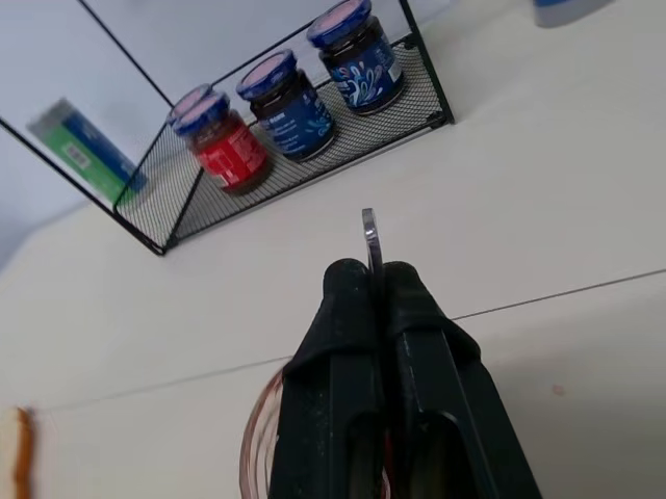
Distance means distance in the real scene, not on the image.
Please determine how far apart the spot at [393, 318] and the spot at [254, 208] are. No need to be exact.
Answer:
Around 31 cm, point to point.
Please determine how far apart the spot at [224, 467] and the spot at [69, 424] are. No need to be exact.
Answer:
Around 17 cm, point to point.
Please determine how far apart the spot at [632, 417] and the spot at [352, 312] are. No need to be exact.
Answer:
Around 12 cm, point to point.
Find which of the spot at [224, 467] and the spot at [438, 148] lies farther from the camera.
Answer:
The spot at [438, 148] is more distant.
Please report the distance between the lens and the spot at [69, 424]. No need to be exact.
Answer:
Its depth is about 30 cm.
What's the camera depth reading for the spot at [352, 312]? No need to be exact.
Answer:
The spot at [352, 312] sits about 7 cm away.
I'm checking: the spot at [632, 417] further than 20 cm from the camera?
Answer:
No
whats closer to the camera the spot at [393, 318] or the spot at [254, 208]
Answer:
The spot at [393, 318], I think.
